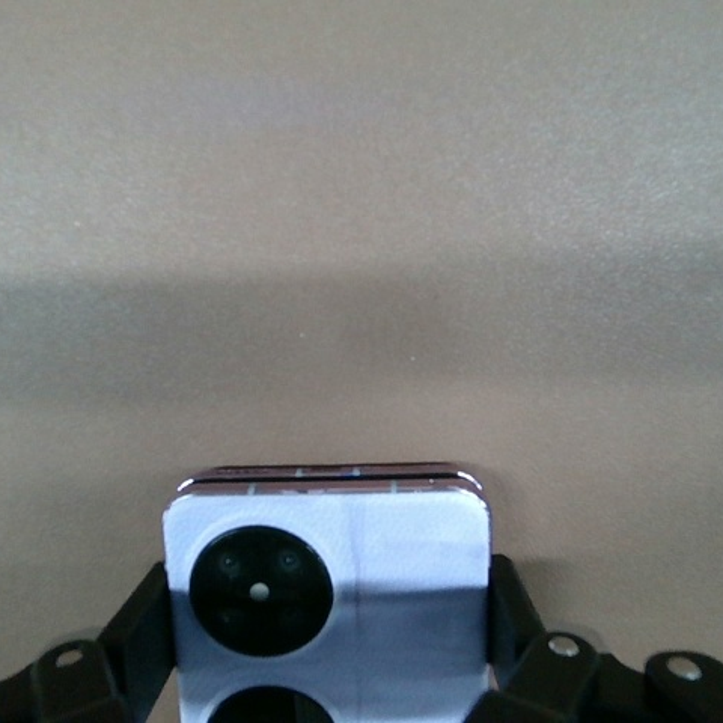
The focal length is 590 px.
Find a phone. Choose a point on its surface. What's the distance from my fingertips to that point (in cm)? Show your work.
Where the fingertips would meet: at (334, 576), depth ≈ 16.4 cm
Phone: at (330, 586), depth ≈ 12.5 cm
Ahead = object depth - fingertip depth = 12.5 - 16.4 = -3.9 cm
Right of the fingertips ≈ 0.2 cm
Down from the fingertips ≈ -1.2 cm
Distance = sqrt(ahead^2 + right^2 + down^2) = sqrt((-3.9)^2 + 0.2^2 + (-1.2)^2) = 4.1 cm
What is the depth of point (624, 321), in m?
0.133
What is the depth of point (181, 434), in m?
0.141
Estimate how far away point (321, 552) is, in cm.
12.5
